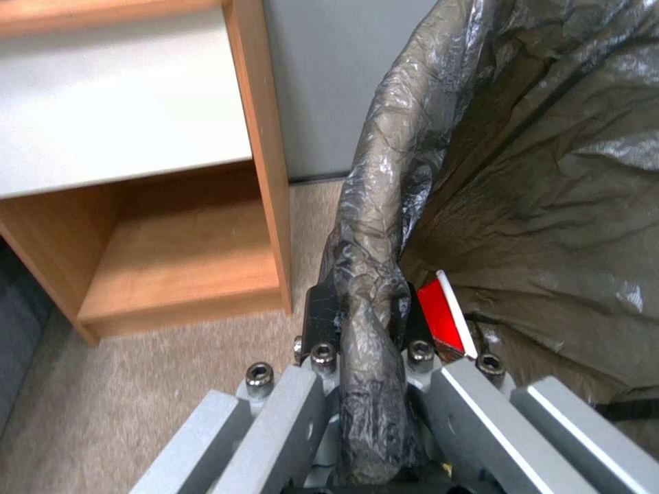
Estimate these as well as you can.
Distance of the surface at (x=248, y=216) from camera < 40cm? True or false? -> False
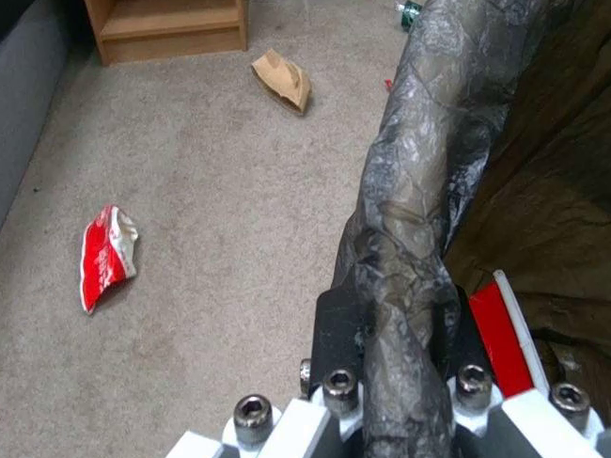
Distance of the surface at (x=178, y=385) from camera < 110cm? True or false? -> True
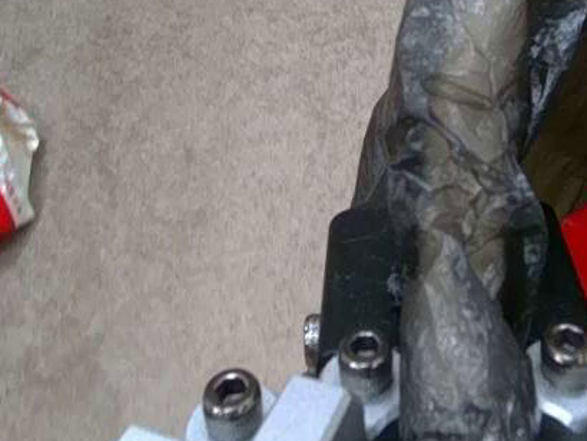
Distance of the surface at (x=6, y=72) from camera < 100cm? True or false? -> True
